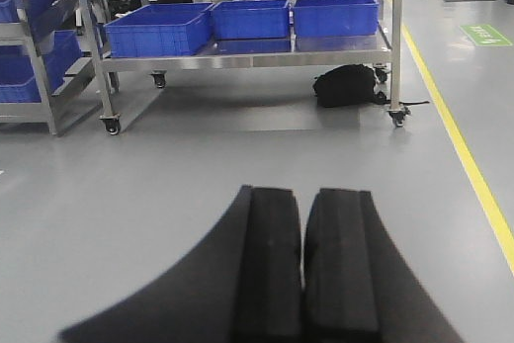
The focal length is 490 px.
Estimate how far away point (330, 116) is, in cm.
250.8
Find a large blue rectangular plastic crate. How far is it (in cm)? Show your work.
Pixel: (159, 30)
Edge pixels: (106, 32), (211, 28)
Apparent size = sqrt((211 - 106)^2 + (32 - 28)^2) = 105 px
True size ≈ 51.6 cm
Distance = focal length * true size / apparent size = 490 * 51.6 / 105 = 240.8 cm
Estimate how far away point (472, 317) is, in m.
1.27
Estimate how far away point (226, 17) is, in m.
2.57
